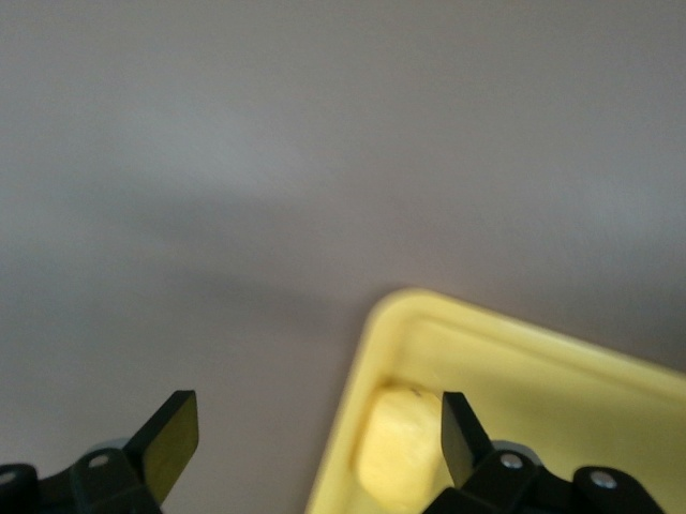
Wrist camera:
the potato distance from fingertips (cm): 16
